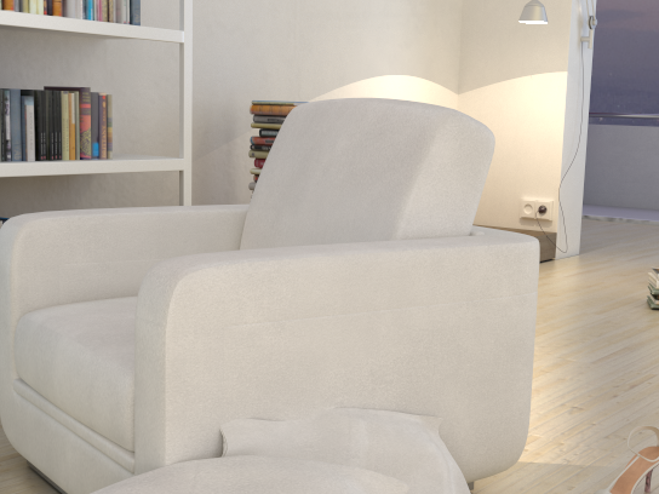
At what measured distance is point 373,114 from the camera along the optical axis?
2.39 meters

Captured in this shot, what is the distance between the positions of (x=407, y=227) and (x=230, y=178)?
2.85m

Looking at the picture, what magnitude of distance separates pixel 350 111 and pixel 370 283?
0.61 meters

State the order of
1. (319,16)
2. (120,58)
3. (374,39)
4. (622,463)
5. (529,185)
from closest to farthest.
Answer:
(622,463)
(120,58)
(319,16)
(374,39)
(529,185)

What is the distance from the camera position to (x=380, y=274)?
199 cm

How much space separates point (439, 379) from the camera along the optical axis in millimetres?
2106

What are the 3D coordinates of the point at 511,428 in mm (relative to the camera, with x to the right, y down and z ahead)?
(387, 384, 2249)

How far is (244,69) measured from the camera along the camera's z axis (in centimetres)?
497

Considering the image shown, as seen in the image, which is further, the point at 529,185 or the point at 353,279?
the point at 529,185

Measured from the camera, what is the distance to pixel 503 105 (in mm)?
6398

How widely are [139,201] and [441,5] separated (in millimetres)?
2602

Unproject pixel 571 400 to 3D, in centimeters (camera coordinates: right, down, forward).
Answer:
(72, 46, 316)

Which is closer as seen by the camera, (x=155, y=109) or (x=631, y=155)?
(x=155, y=109)

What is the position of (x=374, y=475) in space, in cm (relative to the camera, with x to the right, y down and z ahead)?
(8, 39, 181)

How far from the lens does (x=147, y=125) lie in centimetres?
452

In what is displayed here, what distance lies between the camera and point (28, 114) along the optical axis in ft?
11.6

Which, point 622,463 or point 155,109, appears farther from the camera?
point 155,109

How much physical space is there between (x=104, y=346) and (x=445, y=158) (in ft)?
2.57

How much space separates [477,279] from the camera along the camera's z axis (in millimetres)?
2133

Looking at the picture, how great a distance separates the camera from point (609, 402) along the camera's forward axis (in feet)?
10.3

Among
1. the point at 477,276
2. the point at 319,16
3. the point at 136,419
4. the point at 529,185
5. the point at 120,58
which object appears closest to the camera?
the point at 136,419

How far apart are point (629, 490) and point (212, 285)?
111cm

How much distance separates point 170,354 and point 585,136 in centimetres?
508
